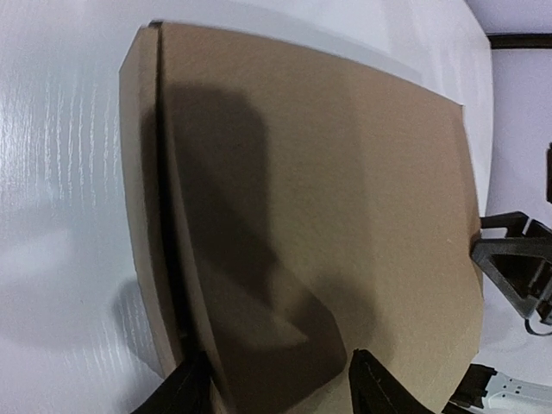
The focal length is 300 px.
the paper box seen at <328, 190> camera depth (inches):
4
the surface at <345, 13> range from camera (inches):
8
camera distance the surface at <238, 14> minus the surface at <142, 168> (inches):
3
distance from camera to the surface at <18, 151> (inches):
4
